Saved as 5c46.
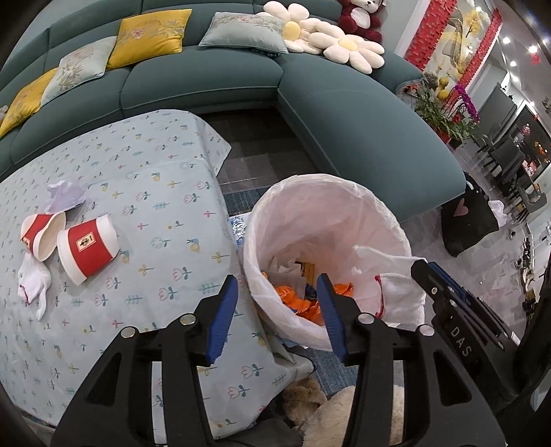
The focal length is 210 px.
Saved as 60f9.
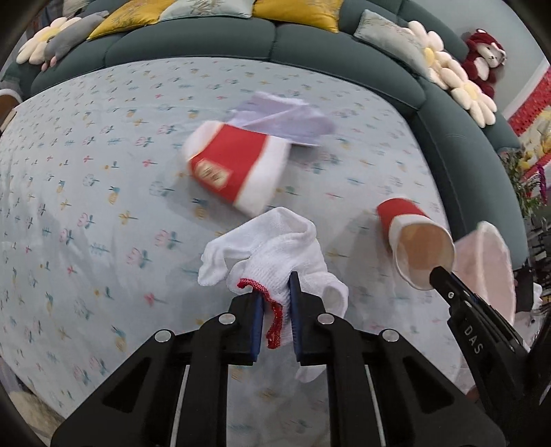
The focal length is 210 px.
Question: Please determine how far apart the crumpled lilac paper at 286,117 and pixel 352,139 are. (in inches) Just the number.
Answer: 4

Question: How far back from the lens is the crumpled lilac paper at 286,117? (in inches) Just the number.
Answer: 8

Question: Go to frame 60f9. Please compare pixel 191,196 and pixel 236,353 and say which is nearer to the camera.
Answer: pixel 236,353

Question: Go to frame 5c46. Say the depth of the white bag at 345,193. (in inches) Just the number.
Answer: 13

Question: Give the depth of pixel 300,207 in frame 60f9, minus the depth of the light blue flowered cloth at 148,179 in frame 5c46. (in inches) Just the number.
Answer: -3

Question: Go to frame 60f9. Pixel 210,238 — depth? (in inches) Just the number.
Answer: 7

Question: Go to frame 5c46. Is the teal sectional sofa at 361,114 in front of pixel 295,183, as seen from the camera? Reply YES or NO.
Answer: NO.

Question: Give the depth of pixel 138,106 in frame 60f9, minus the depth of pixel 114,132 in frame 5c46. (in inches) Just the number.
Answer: -4

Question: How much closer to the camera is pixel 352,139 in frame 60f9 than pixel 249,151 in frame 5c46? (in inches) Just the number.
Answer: 29

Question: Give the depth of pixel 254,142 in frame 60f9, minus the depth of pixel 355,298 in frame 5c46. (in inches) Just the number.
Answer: -8

